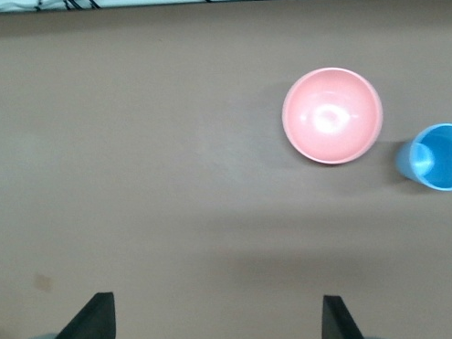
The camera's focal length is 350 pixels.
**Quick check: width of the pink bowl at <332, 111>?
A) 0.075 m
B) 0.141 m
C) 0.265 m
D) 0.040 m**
B

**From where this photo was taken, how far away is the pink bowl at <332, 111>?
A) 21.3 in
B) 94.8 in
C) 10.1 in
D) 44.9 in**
A

